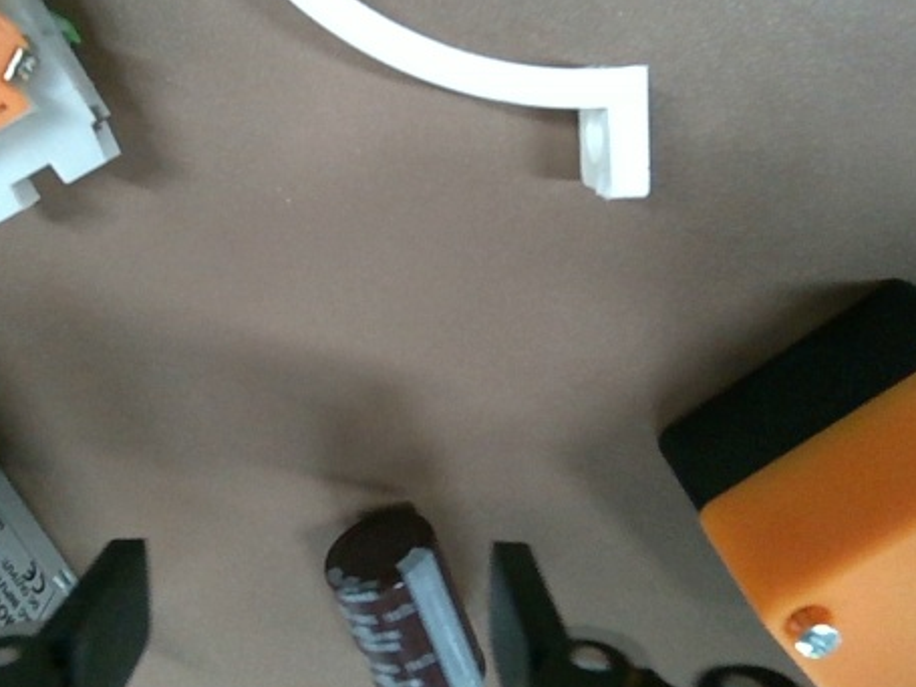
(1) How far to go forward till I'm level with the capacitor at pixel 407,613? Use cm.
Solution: Around 1.4 cm forward.
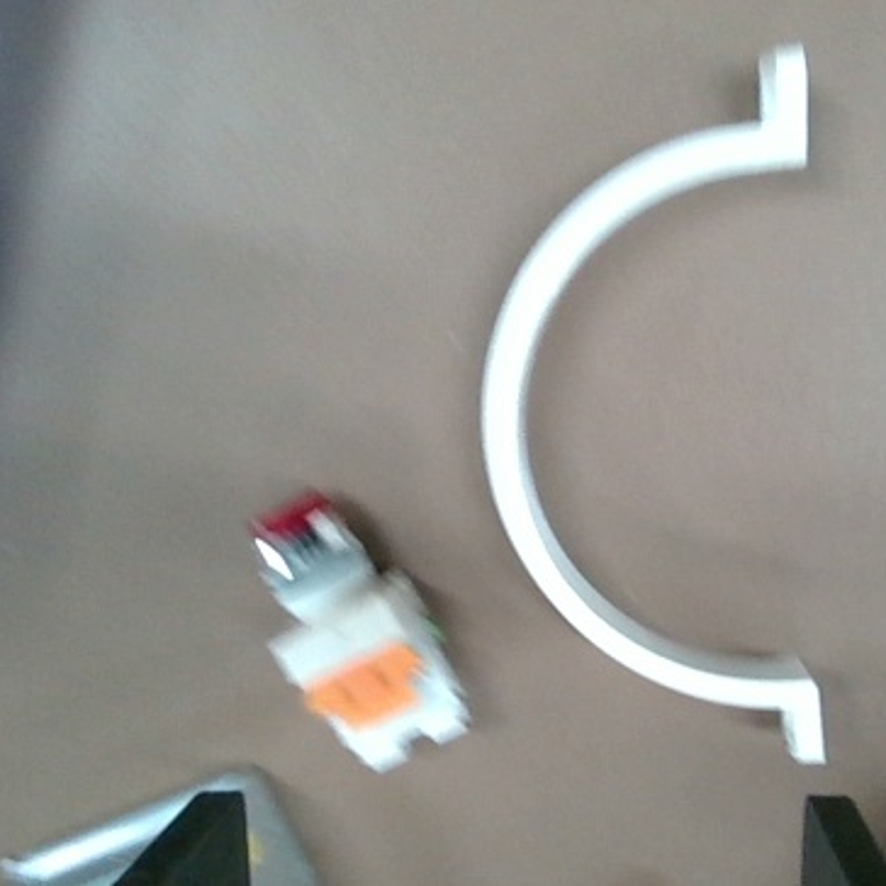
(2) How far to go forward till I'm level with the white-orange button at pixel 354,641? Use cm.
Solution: Around 10.7 cm forward.
